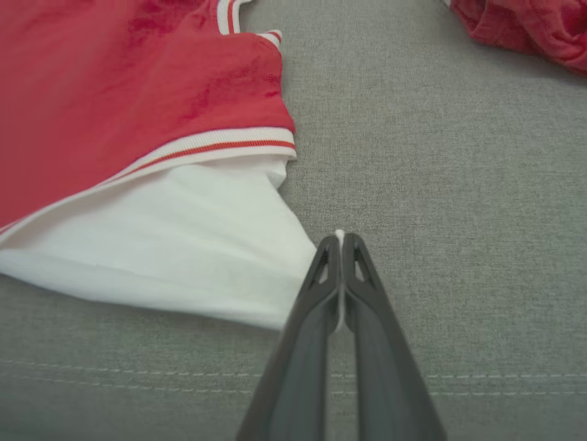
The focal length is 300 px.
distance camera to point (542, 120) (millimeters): 156
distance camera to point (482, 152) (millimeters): 150
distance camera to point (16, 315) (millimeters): 150
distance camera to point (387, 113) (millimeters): 170
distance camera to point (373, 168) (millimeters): 154
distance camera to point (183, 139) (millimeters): 152
